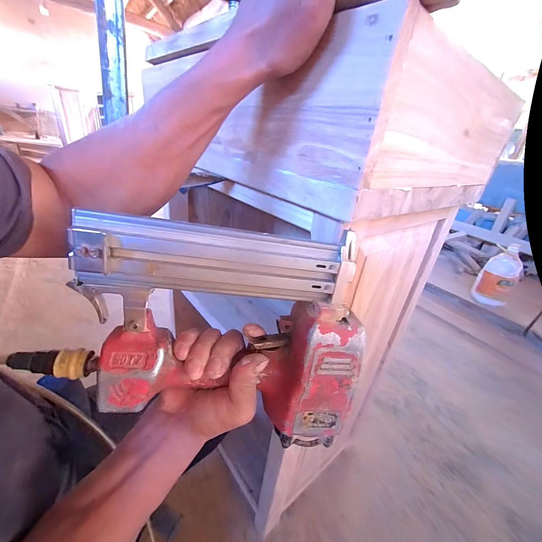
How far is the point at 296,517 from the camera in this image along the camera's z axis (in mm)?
645

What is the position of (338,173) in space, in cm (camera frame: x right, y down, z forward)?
(5.9, -8.5, 22.8)

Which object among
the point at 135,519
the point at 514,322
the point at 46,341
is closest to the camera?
the point at 135,519

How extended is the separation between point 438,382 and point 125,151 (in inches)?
50.72

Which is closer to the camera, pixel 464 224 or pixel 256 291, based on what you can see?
pixel 256 291

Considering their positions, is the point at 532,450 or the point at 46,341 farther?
the point at 46,341

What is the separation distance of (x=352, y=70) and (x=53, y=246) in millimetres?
312

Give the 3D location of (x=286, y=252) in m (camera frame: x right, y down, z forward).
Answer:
(0.014, -0.017, 0.234)

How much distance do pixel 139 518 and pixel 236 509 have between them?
58.8 cm

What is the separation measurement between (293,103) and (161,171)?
14.2 cm

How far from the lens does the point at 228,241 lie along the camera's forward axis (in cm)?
22.3

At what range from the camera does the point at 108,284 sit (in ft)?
0.716

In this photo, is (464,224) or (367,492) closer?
(367,492)

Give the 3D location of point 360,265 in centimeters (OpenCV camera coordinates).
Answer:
(11.4, -0.6, 33.3)

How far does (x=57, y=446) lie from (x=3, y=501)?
15.6 cm

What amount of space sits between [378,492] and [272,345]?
2.361 feet

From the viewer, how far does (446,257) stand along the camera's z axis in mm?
2059

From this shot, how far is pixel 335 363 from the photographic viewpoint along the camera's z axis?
24.5cm

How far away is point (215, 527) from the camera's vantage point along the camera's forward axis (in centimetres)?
66.4

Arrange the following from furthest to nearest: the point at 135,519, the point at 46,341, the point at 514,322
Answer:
the point at 514,322 → the point at 46,341 → the point at 135,519

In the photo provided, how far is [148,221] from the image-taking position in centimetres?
21.0

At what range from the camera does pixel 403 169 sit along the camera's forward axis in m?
0.250

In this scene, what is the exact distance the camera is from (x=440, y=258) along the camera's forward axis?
6.791ft
